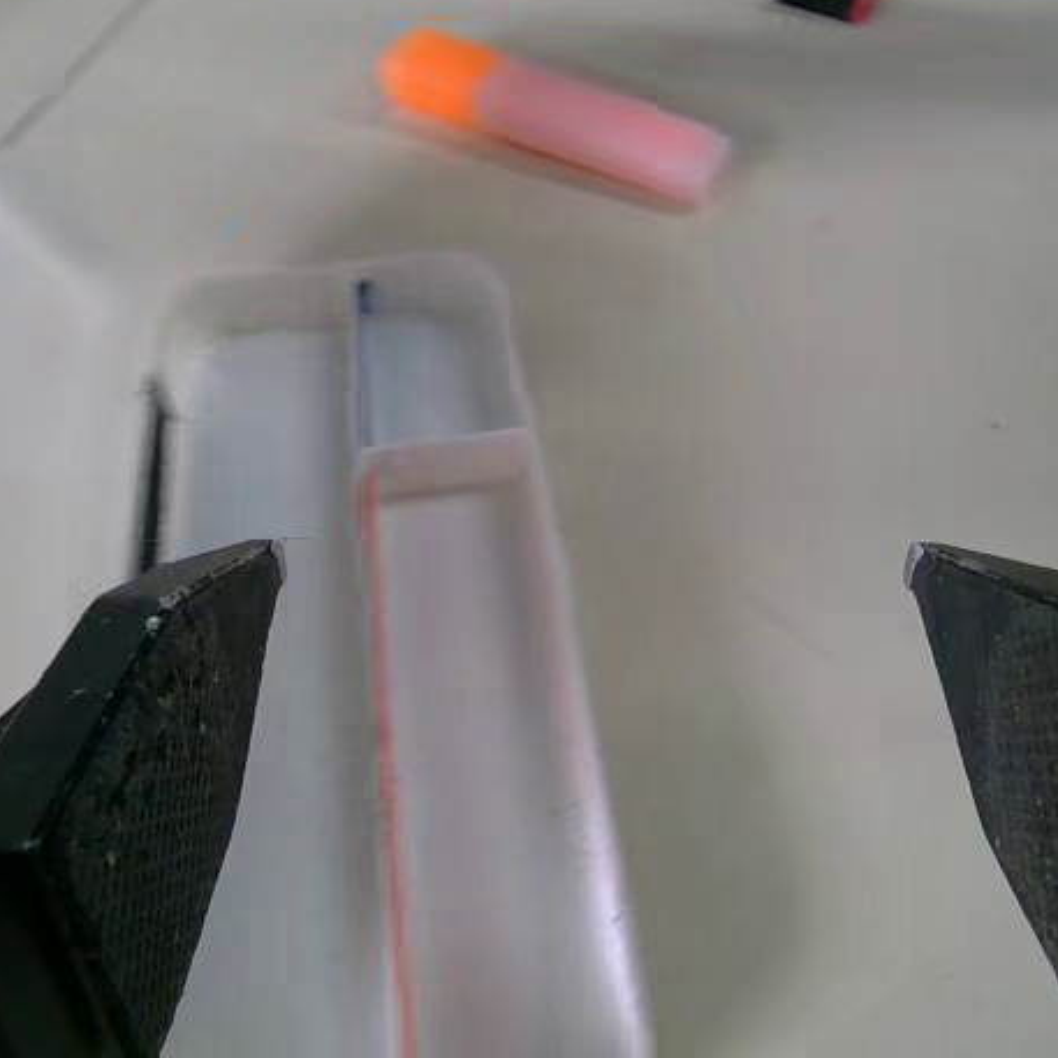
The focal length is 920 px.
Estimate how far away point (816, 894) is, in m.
0.15
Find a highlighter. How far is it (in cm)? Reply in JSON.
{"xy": [441, 75], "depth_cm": 27.9}
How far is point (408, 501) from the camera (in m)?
0.20
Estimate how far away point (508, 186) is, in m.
0.27
